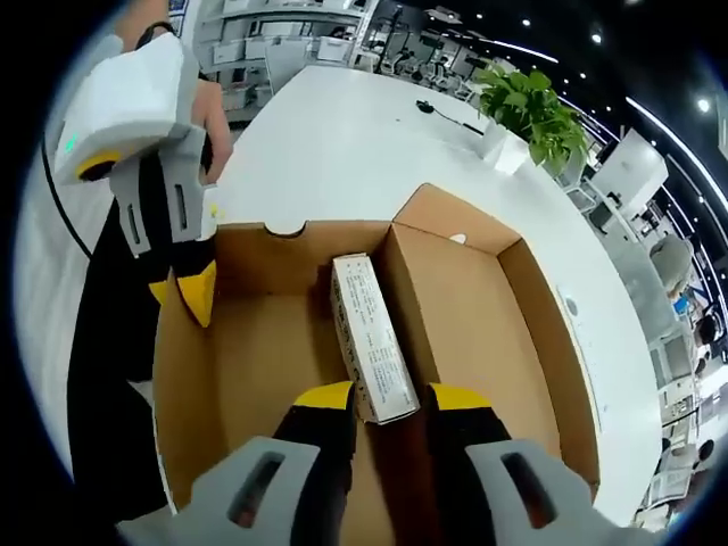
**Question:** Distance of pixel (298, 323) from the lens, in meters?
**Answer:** 0.204 m

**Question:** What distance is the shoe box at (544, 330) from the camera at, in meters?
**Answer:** 0.197 m

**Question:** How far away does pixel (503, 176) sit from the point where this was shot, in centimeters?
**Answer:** 57.1 cm

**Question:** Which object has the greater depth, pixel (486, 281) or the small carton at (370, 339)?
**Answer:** pixel (486, 281)

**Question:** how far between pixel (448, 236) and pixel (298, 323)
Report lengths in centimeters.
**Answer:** 15.5 cm

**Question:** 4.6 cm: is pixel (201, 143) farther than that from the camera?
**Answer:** yes

